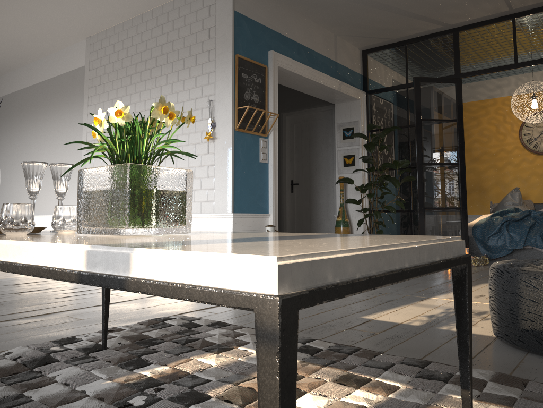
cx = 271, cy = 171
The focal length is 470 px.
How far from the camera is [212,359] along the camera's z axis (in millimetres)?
1749

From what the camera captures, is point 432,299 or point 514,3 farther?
point 514,3

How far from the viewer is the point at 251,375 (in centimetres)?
160

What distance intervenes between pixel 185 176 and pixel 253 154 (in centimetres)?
357

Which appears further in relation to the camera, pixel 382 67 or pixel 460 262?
pixel 382 67

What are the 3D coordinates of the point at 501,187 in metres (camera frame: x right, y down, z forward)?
(3.96, 0.26, 8.06)

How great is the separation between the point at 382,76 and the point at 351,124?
0.80 m

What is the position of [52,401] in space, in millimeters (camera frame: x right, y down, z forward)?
(-640, 672, 1374)

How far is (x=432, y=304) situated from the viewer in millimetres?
3002

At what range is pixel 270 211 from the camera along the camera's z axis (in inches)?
194

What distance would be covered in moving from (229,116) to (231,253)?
4.09 m

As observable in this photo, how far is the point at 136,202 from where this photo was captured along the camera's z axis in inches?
44.3

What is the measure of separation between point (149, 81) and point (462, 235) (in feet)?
13.8

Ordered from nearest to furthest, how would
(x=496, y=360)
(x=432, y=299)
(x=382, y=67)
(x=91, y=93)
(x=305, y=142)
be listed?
(x=496, y=360), (x=432, y=299), (x=91, y=93), (x=382, y=67), (x=305, y=142)

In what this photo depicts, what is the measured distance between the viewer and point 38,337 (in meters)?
2.18

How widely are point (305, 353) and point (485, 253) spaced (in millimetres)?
5005

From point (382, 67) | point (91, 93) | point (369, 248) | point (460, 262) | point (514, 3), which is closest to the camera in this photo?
point (369, 248)

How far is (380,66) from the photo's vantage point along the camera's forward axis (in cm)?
672

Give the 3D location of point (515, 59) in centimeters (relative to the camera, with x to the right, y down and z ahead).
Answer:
(292, -134, 563)

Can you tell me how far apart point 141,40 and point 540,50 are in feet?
15.4

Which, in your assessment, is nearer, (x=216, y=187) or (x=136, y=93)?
(x=216, y=187)

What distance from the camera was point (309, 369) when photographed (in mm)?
1644

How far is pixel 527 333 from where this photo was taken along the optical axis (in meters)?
1.87
